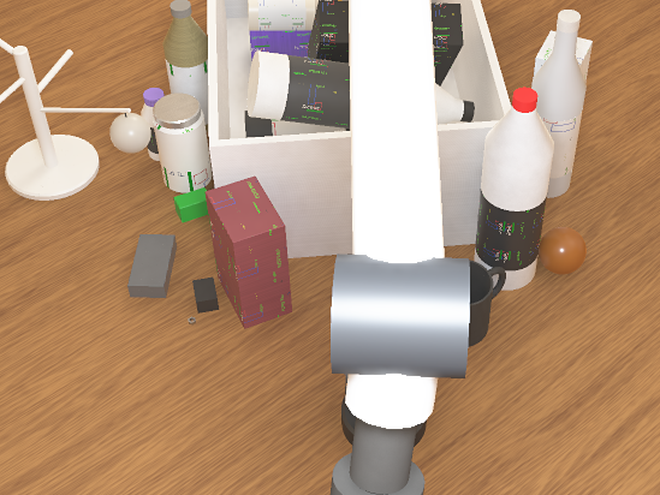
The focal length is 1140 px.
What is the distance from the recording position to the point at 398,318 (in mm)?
725

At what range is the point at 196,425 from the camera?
1.442 metres

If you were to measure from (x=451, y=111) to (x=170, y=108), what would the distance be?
403mm

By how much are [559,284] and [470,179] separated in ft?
0.646

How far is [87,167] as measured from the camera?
69.22 inches

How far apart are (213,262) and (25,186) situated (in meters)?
0.324

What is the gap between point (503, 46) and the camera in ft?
6.448

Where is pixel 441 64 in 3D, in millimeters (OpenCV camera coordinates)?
(161, -265, 1646)

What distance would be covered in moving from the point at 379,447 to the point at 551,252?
824mm

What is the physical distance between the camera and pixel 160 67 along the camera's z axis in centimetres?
194.6

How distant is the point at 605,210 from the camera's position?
1.683 m

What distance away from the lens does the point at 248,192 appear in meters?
1.485

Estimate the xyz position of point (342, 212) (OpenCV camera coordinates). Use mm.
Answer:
(17, -49, 1576)

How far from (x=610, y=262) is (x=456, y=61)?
1.517 feet

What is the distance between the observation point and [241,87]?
1.901 metres

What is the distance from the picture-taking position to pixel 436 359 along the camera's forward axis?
732mm

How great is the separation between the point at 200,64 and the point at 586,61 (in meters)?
0.575

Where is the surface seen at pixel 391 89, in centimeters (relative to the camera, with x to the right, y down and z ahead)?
(4.3, -11.1, 80.2)
